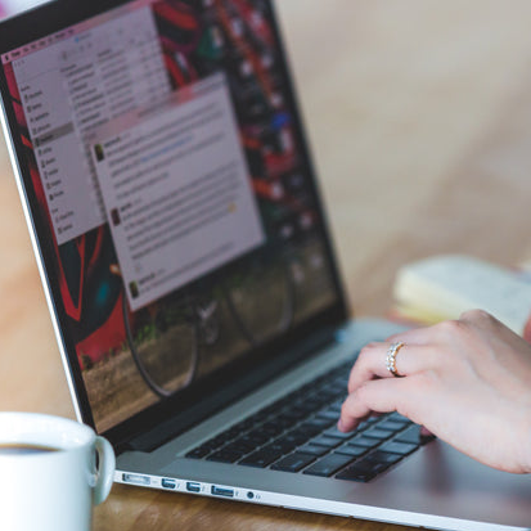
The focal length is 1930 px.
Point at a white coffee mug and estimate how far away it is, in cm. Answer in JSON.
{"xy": [13, 493], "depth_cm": 90.7}
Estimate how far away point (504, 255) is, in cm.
139.8
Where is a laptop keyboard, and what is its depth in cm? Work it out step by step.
Position in the image: (315, 435)
Opposite edges: (187, 453), (431, 437)
Size in pixels = √((431 − 187)² + (453 − 437)²) = 245 px
Actual size ≈ 13.5 cm
Depth = focal length × actual size ÷ size in pixels = 1930 × 13.5 ÷ 245 = 106.3 cm
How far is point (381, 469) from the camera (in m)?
1.03
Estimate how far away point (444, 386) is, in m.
1.01
